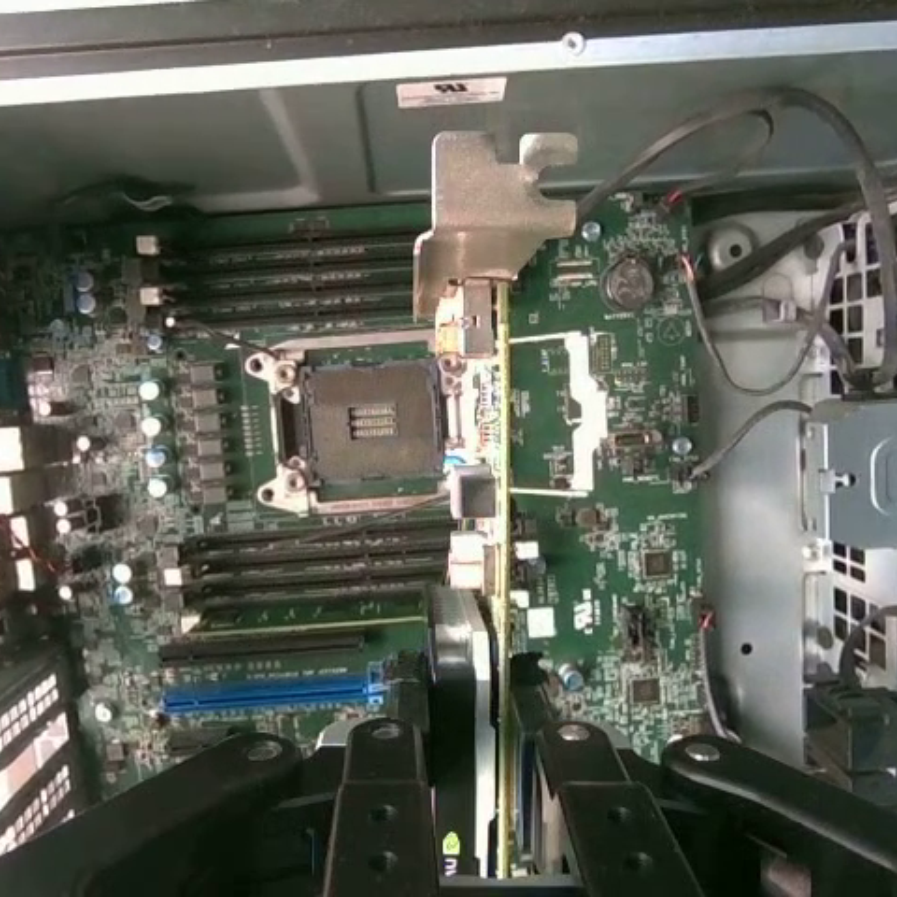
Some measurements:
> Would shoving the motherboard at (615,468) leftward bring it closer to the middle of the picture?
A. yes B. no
A
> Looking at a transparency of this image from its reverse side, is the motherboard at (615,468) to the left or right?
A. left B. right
A
